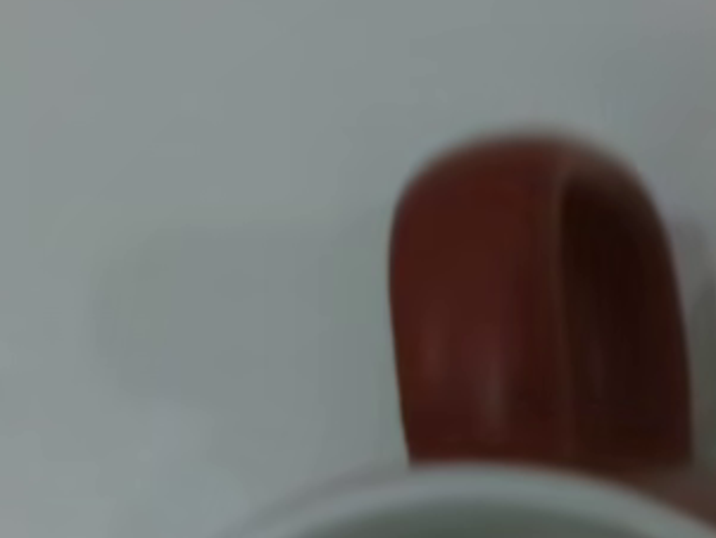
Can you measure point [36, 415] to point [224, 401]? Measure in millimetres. Taking depth into account, point [36, 415] and point [224, 401] are 32 mm apart.
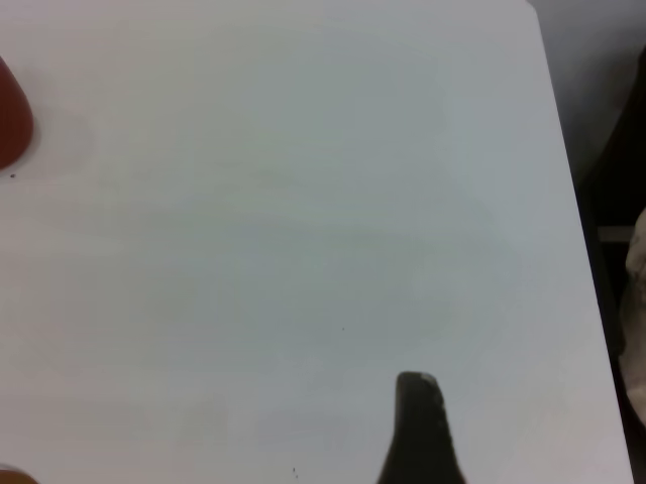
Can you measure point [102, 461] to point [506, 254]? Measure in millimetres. Taking depth into account, point [102, 461] and point [506, 254] are 346 mm apart.
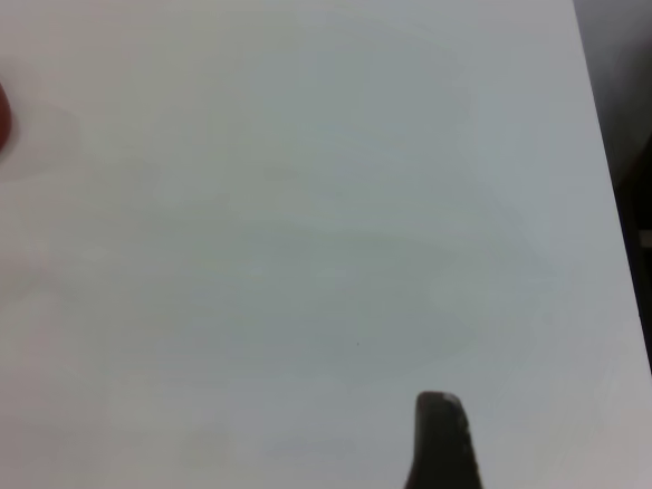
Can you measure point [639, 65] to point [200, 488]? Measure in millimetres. Taking depth into account, point [639, 65] and point [200, 488] are 743 mm apart.
